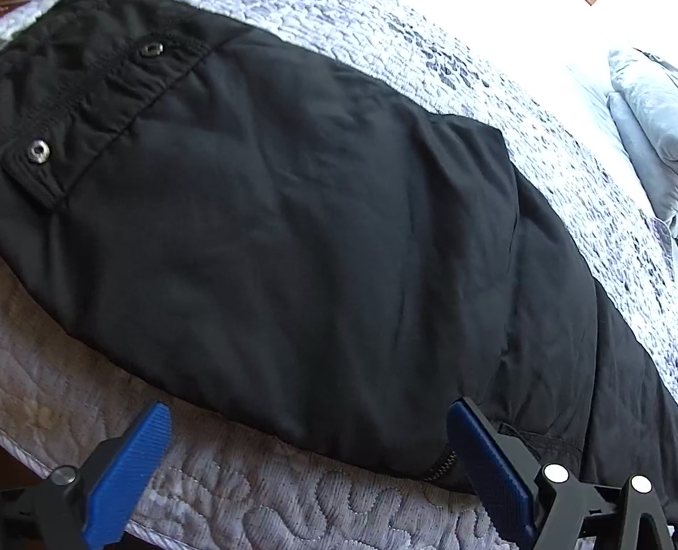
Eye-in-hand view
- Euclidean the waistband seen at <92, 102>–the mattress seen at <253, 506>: 9 inches
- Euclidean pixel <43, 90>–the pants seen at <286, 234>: 7 inches
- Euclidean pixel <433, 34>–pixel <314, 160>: 20 inches
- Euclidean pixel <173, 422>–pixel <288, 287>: 4 inches
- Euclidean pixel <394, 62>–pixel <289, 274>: 13 inches
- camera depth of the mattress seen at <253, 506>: 6 inches
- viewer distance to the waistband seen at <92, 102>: 5 inches
